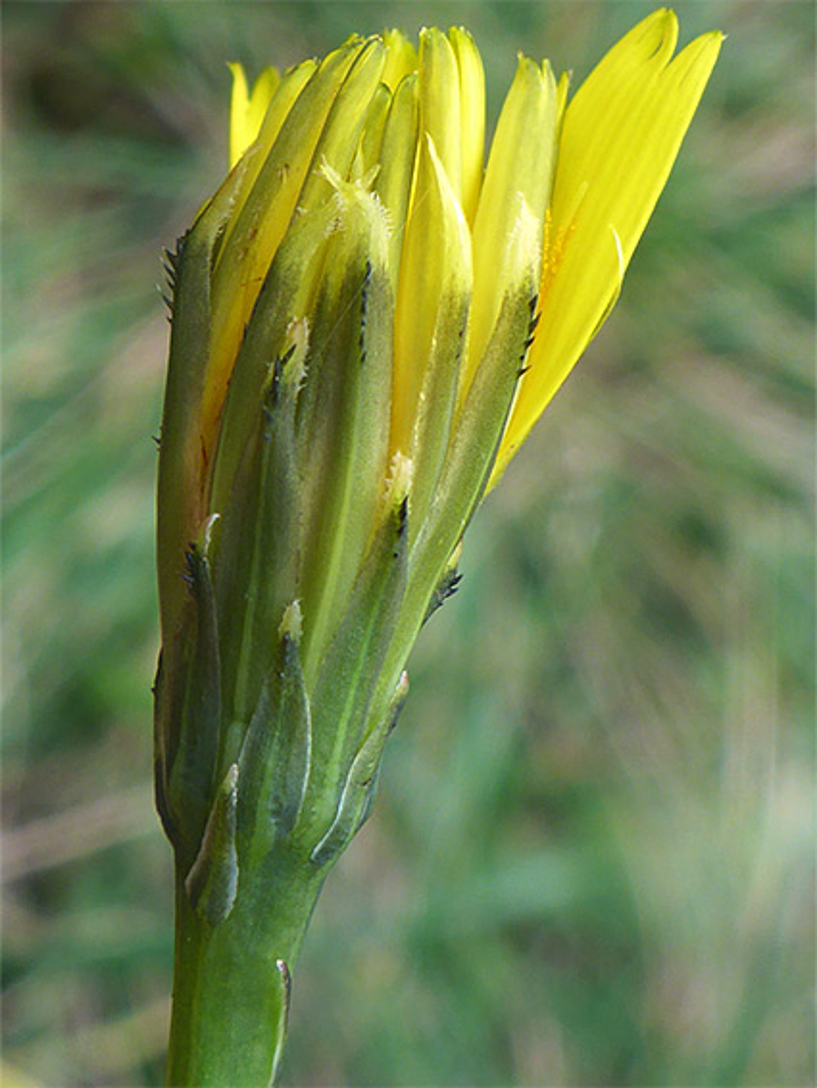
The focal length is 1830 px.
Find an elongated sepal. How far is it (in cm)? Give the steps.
Location: (345, 412)
Opposite edges: (310, 677), (364, 185)
Size in the image = sqrt((364 - 310)^2 + (677 - 185)^2) = 495 px
Actual size ≈ 1.3 cm
Depth = focal length * actual size / size in the image = 1830 * 1.3 / 495 = 4.8 cm
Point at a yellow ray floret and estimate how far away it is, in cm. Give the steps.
Location: (606, 195)
Opposite edges: (495, 479), (671, 14)
Size in the image = sqrt((671 - 495)^2 + (479 - 14)^2) = 497 px
Actual size ≈ 1.3 cm
Depth = focal length * actual size / size in the image = 1830 * 1.3 / 497 = 4.8 cm
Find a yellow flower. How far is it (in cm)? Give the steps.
Location: (373, 387)
Opposite edges: (197, 894), (519, 64)
Size in the image = sqrt((519 - 197)^2 + (894 - 64)^2) = 890 px
Actual size ≈ 2.3 cm
Depth = focal length * actual size / size in the image = 1830 * 2.3 / 890 = 4.7 cm
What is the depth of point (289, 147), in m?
0.048
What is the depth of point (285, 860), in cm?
4.9
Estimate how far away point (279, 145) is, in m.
0.048
